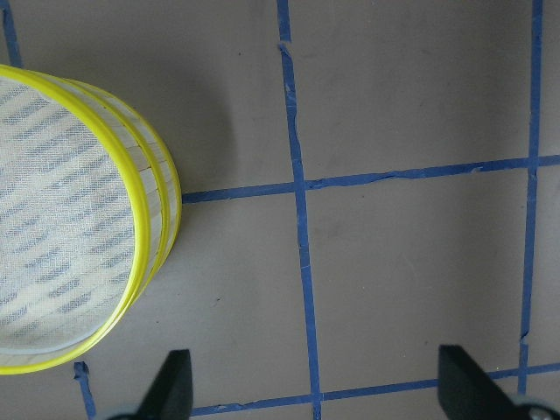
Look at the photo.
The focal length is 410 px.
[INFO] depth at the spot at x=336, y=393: 45.0 centimeters
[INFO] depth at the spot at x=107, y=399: 43.8 centimeters
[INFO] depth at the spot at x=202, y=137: 38.2 centimeters
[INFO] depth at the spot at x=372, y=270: 42.0 centimeters
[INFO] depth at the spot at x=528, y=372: 45.6 centimeters
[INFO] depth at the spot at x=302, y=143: 38.8 centimeters
